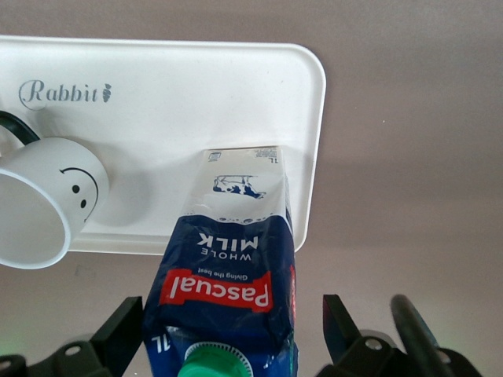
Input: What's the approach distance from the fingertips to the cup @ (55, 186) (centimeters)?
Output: The cup @ (55, 186): 7.3 cm.
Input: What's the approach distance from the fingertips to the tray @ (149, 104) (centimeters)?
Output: The tray @ (149, 104): 12.5 cm.
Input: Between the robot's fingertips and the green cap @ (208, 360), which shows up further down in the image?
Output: The green cap @ (208, 360) is further down in the image.
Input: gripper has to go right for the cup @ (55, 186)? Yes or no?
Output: no
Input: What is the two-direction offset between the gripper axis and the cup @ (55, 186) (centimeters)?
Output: Aligning the claw with the cup @ (55, 186) in the gripper's frame takes 13.9 cm to the left and 5.4 cm up.
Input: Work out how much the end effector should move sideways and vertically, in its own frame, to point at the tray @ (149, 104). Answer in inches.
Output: The alignment correction needed for the tray @ (149, 104) in the end effector's frame is 3.2 in to the left and 4.9 in up.
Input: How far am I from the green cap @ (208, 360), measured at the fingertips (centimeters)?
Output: The fingertips are 4.6 cm from the green cap @ (208, 360).
